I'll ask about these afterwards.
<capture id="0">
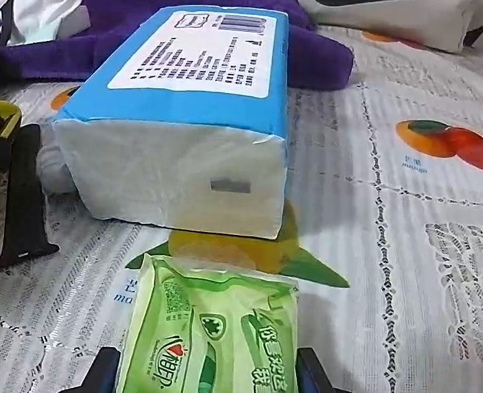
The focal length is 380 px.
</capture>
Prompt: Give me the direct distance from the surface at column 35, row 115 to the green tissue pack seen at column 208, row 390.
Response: 24.1 centimeters

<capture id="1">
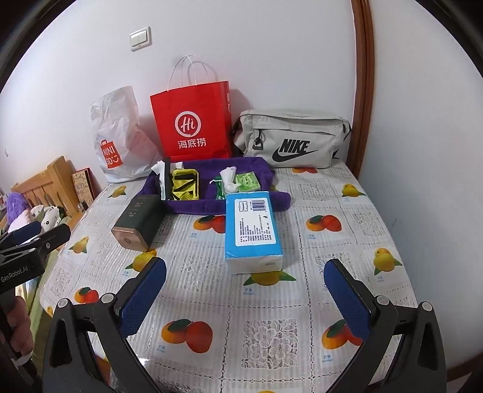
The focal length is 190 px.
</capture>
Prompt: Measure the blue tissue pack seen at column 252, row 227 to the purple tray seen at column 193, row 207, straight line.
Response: 16.9 centimeters

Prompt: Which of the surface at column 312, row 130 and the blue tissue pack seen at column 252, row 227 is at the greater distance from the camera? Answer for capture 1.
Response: the surface at column 312, row 130

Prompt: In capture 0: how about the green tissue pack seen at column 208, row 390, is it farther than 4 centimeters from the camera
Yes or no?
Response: yes

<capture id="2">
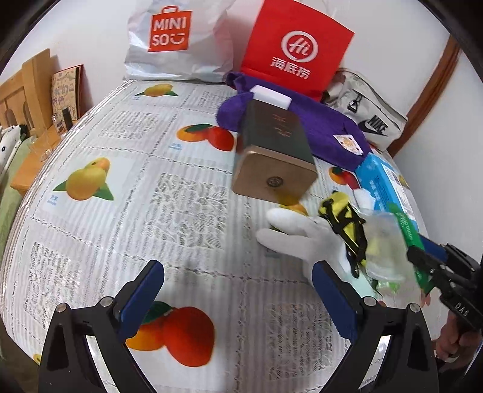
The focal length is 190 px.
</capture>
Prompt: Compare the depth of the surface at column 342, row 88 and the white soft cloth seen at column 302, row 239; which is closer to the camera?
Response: the white soft cloth seen at column 302, row 239

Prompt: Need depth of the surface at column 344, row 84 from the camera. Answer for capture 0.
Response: 27.8 centimeters

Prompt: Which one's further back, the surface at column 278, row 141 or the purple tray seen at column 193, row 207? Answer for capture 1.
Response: the surface at column 278, row 141

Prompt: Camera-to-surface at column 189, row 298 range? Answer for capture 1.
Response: 26.9 centimeters

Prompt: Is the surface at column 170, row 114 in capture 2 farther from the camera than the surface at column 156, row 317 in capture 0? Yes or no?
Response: yes

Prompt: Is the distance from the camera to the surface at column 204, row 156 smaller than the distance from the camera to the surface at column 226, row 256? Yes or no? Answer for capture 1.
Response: no

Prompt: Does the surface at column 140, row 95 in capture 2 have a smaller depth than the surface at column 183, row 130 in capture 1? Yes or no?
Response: yes

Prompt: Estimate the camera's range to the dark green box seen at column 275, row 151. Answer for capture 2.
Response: 16.4 centimeters

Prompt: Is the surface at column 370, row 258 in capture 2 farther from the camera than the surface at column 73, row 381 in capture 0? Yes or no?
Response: yes

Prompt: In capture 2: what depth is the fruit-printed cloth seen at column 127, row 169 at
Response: 17.9 centimeters

